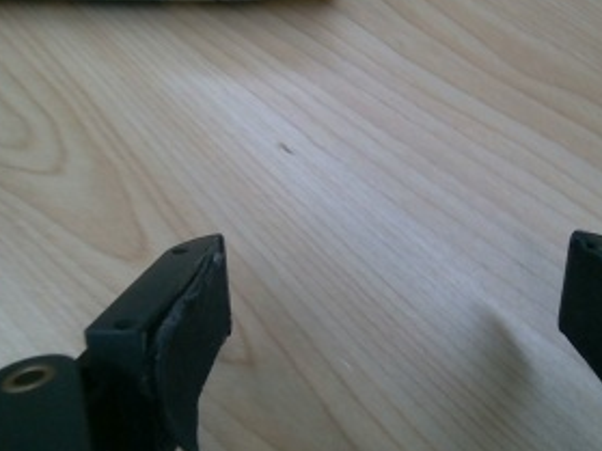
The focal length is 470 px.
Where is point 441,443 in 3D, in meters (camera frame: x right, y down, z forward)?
(0.032, 0.049, 0.103)

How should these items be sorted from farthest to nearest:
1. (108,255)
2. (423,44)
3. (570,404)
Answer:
1. (423,44)
2. (108,255)
3. (570,404)

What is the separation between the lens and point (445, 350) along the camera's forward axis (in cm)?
11.1

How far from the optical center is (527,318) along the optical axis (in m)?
0.113

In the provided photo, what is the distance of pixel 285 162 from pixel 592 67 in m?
0.108

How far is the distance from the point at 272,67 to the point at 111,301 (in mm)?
84

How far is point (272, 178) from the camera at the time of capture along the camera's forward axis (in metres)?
0.134

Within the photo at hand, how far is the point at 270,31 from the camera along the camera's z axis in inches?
6.21

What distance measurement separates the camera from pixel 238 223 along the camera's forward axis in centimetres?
12.8

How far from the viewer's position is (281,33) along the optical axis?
6.18 inches

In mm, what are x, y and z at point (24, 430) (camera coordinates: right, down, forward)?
(-30, 23, 55)

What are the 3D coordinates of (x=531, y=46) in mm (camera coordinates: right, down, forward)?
(79, -61, 152)

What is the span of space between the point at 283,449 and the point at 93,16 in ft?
0.483

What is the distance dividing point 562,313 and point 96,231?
121 mm

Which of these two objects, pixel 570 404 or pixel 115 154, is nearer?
pixel 570 404

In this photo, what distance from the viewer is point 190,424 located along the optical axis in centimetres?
7.4

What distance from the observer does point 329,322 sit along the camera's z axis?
11.6cm

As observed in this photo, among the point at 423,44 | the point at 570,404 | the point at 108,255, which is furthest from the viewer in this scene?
the point at 423,44

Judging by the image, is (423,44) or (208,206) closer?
(208,206)

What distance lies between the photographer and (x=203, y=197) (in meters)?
0.132

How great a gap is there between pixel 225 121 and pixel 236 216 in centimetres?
3.2
